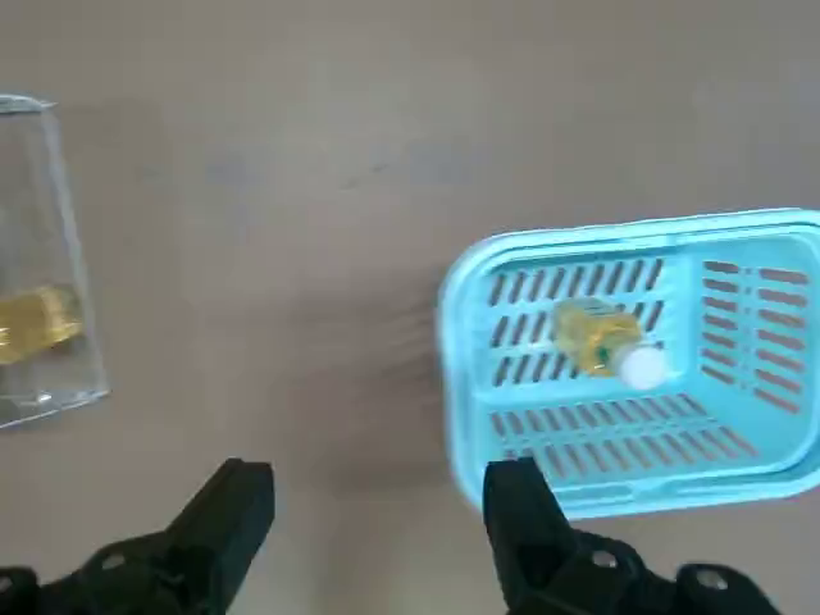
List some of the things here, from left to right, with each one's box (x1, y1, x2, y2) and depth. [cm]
- clear plastic container: [0, 95, 108, 427], 52.0 cm
- light blue plastic basket: [438, 210, 820, 519], 48.7 cm
- small bottle with white cap: [554, 299, 669, 390], 44.1 cm

